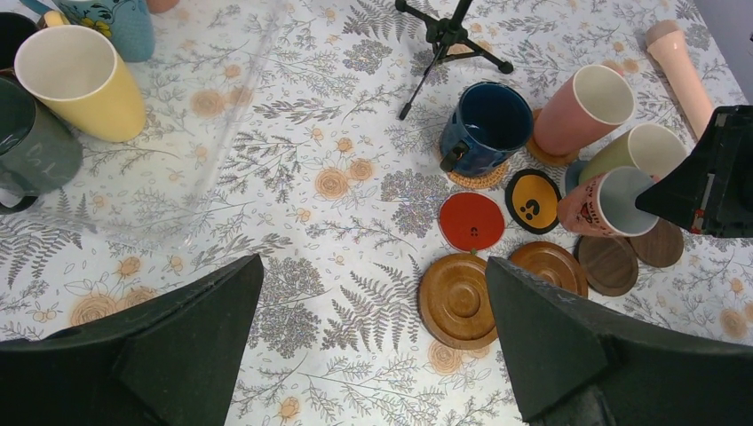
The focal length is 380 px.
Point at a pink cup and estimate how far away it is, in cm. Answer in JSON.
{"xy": [605, 90], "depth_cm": 46.5}
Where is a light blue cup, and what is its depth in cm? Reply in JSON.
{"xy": [118, 18], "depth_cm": 39.3}
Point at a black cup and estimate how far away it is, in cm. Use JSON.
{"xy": [40, 148], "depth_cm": 34.8}
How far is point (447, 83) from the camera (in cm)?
54.1
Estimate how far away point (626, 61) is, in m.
0.621
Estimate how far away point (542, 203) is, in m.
0.506
